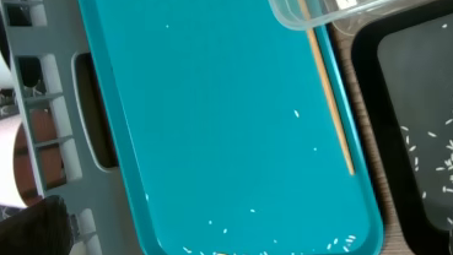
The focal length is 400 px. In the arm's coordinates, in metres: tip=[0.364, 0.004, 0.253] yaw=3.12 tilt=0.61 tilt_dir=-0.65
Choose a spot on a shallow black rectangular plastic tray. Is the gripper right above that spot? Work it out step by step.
Shallow black rectangular plastic tray: pixel (411, 64)
Going straight down, the gripper lands at: (418, 93)
Error right in the image ≈ -0.005 m
Error up in the image ≈ 0.023 m
Image right, in the arm's axes = (cos(yaw), sin(yaw)) = (cos(3.12), sin(3.12)) = (-1.000, 0.022)
Image up, in the arm's axes = (-sin(yaw), cos(yaw)) = (-0.022, -1.000)
Move = error right * image right + error up * image up = -0.005 * (-1.000, 0.022) + 0.023 * (-0.022, -1.000) = (0.004, -0.023) m
Target = tip + move = (0.364, 0.004) + (0.004, -0.023) = (0.368, -0.019) m
Distance to move = sqrt(0.004^2 + (-0.023)^2) = 0.023 m
Lined up (within 0.02 m)? 0.023 >= 0.02, so no
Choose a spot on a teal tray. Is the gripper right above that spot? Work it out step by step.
Teal tray: pixel (244, 191)
Going straight down, the gripper lands at: (418, 93)
Error right in the image ≈ -0.166 m
Error up in the image ≈ -0.116 m
Image right, in the arm's axes = (cos(yaw), sin(yaw)) = (cos(3.12), sin(3.12)) = (-1.000, 0.022)
Image up, in the arm's axes = (-sin(yaw), cos(yaw)) = (-0.022, -1.000)
Move = error right * image right + error up * image up = -0.166 * (-1.000, 0.022) + (-0.116) * (-0.022, -1.000) = (0.169, 0.112) m
Target = tip + move = (0.364, 0.004) + (0.169, 0.112) = (0.533, 0.116) m
Distance to move = sqrt(0.169^2 + 0.112^2) = 0.203 m
Lined up (within 0.02 m)? 0.203 >= 0.02, so no
